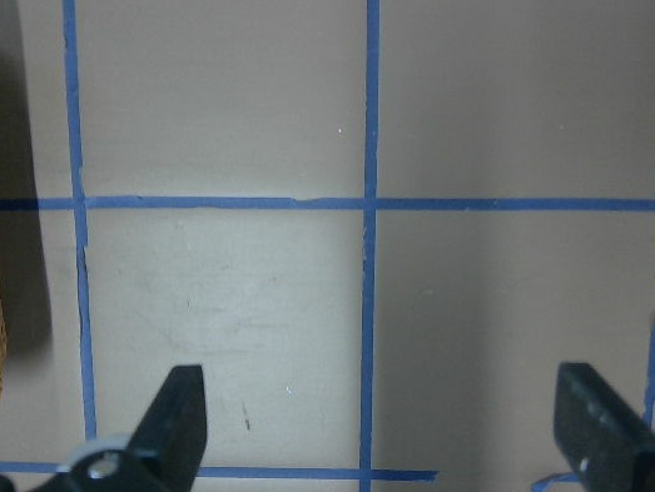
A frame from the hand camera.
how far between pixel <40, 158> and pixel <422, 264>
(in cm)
~32 cm
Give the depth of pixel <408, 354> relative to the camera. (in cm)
Somewhere near 49 cm.
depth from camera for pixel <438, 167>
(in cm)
I'd say 46 cm.
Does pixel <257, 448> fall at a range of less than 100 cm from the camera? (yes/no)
Yes
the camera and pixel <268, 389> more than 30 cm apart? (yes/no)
Yes
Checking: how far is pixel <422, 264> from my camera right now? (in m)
That's 0.48 m.
